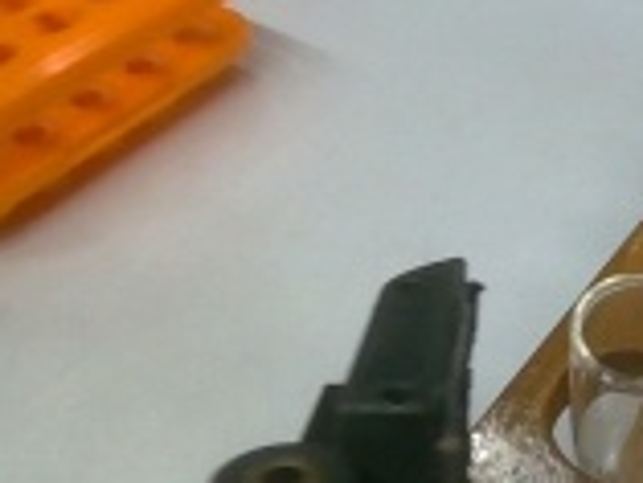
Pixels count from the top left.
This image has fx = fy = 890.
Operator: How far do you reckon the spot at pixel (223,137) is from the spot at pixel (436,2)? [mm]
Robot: 107 mm
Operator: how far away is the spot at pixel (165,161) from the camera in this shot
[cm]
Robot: 31.6 cm
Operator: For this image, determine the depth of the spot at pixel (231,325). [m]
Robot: 0.257 m
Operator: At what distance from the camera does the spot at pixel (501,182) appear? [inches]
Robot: 10.9 in
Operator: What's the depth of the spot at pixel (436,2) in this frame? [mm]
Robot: 359 mm
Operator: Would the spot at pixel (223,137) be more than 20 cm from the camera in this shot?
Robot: Yes
